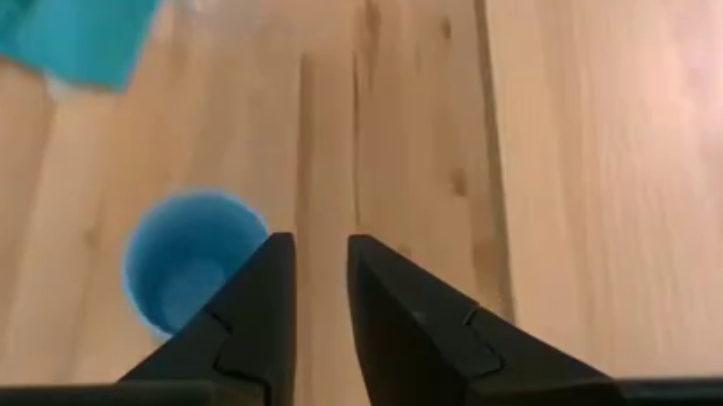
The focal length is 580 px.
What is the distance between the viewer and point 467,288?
439 mm

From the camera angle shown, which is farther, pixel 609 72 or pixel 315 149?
pixel 315 149

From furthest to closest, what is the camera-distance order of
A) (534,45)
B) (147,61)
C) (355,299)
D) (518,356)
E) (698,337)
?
(147,61), (534,45), (698,337), (355,299), (518,356)

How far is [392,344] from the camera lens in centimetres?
8.6

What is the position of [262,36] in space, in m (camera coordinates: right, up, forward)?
(-0.081, 0.136, 0.463)

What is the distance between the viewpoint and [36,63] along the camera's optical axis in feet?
1.29

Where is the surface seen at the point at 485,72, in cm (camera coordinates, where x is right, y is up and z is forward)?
(6.7, 7.2, 32.7)

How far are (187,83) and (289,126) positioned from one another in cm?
8.6

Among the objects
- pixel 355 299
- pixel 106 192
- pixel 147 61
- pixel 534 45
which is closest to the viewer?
pixel 355 299

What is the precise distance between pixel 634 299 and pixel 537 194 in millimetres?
64

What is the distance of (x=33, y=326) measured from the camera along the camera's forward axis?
35.0 cm

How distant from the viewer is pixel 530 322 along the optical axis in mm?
279

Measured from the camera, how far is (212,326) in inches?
2.70

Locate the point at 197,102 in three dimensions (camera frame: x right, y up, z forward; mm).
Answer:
(-125, 76, 429)

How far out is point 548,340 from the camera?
0.913ft

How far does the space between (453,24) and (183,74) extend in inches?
9.47

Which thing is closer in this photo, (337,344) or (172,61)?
(337,344)

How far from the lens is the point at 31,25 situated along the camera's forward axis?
396mm

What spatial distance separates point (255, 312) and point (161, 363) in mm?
16

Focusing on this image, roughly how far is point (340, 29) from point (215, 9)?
10.6 centimetres

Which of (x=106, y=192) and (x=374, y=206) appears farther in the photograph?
(x=374, y=206)

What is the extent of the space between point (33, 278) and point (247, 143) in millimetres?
174

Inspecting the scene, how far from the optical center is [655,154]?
32.8 cm
